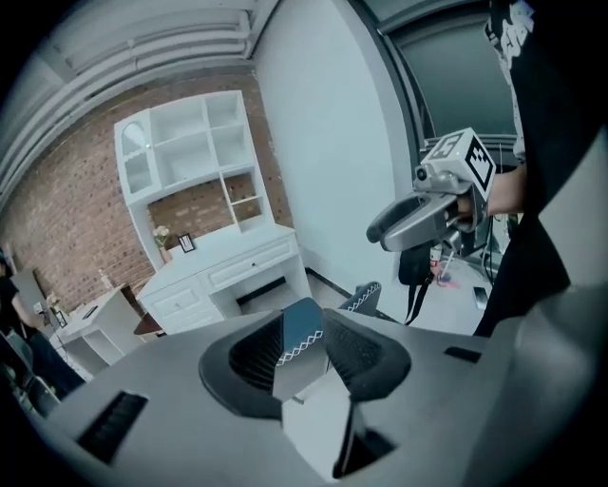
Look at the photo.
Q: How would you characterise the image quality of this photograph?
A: The image is somewhat soft, with a cool tint, strong fisheye distortion and dark corners.
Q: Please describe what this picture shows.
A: The picture shows a wide-angle view over a gripper in a room with white furniture against a brick wall, while a person on the right holds another gripper device bearing black-and-white markers.
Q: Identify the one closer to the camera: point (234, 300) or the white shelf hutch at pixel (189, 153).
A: The white shelf hutch at pixel (189, 153)
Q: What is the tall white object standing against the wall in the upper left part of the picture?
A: It is a white shelving unit with open compartments, set above a desk with drawers.
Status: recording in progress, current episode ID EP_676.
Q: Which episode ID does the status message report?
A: The status message reports the episode ID EP_676.
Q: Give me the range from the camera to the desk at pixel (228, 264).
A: About 0.726 meters
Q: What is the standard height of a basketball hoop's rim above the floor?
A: The rim of a standard basketball hoop is 10 feet, or about 3.05 metres, above the floor.
